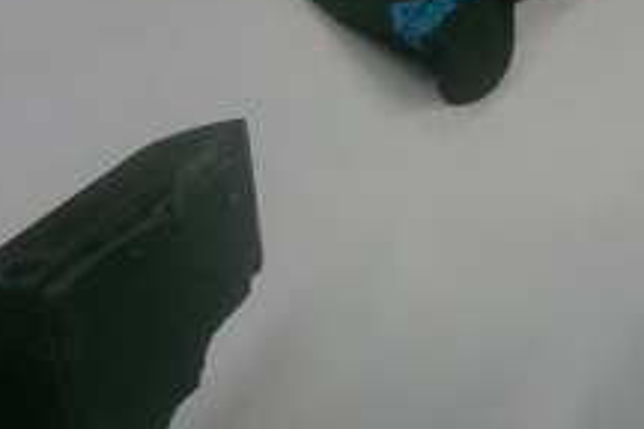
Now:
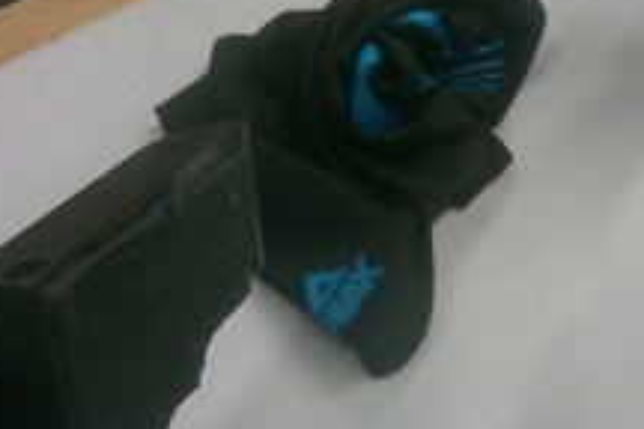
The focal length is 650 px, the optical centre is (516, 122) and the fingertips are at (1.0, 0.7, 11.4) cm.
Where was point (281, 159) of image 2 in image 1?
out of view
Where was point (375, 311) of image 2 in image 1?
[456, 36]
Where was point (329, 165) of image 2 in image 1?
out of view
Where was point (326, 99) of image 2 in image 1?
out of view
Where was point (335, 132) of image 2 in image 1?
out of view
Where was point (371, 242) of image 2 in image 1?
out of view
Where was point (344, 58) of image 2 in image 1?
out of view
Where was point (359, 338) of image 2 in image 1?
[438, 65]
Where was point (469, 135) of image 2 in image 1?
out of view
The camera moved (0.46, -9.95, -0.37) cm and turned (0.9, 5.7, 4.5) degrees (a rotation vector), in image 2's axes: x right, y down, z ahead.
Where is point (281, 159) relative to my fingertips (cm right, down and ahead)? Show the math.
Match in image 1: out of view, so can't triangulate
Depth ≈ 27.3 cm
Right of the camera = (x - centre x) * depth / focal length = (281 - 516) * 27.3 / 650 = -9.9 cm
Down from the camera = (y - centre y) * depth / focal length = (159 - 122) * 27.3 / 650 = 1.6 cm
From the fingertips = (right, down, depth) - fingertips = (-9.9, 1.6, 27.3) - (1.0, 0.7, 11.4) = (-10.9, 0.9, 15.9) cm
Is that point where the fingertips would close? no
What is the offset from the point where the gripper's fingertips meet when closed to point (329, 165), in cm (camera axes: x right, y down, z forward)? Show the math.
Match in image 1: out of view, so can't triangulate
Depth ≈ 27.7 cm
Right of the camera = (x - centre x) * depth / focal length = (329 - 516) * 27.7 / 650 = -8.0 cm
Down from the camera = (y - centre y) * depth / focal length = (165 - 122) * 27.7 / 650 = 1.8 cm
From the fingertips = (right, down, depth) - fingertips = (-8.0, 1.8, 27.7) - (1.0, 0.7, 11.4) = (-9.0, 1.1, 16.3) cm
Is that point where the fingertips would close? no
